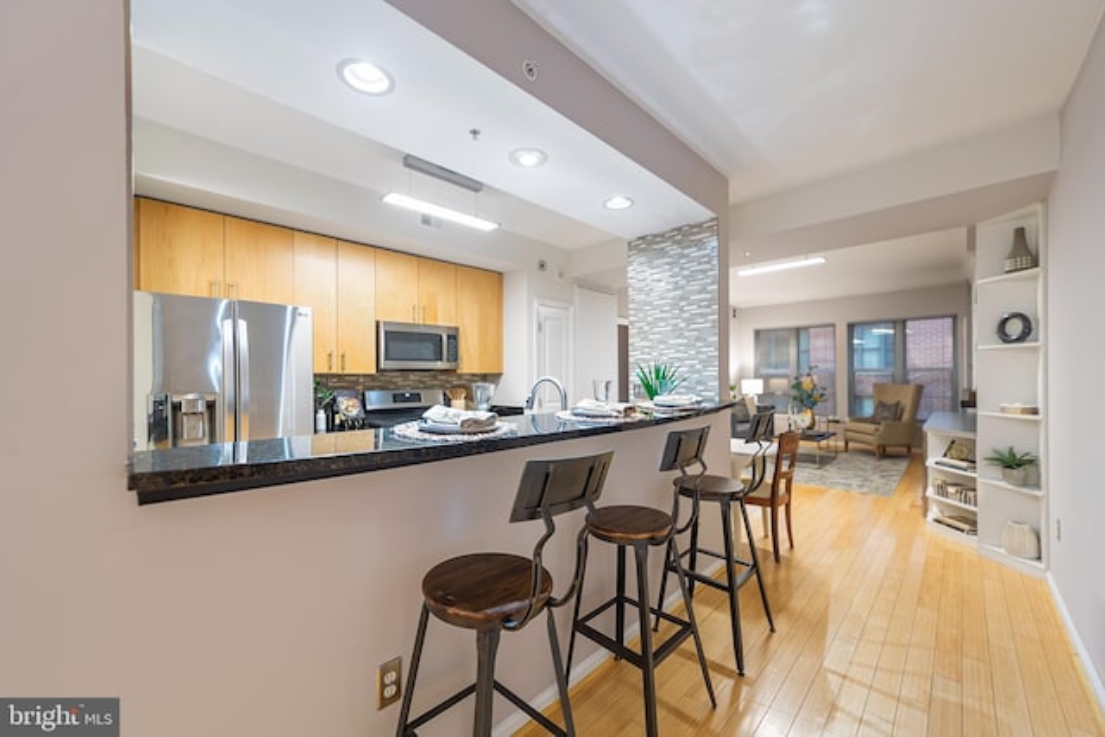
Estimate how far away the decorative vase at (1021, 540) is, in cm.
282.2
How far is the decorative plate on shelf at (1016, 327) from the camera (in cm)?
293.9
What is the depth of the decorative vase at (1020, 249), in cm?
287.7
